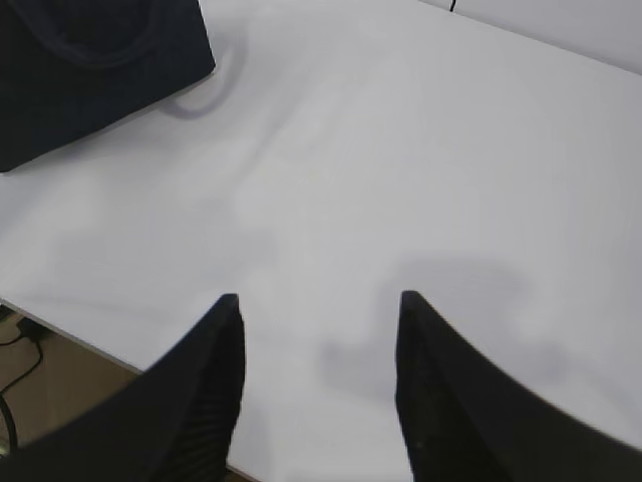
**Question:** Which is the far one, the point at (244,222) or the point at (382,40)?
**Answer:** point at (382,40)

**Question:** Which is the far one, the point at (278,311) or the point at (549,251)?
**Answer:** point at (549,251)

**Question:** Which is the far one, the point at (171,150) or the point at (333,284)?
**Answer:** point at (171,150)

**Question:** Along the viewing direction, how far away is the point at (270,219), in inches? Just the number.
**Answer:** 17

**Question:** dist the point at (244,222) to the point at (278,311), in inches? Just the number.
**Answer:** 4

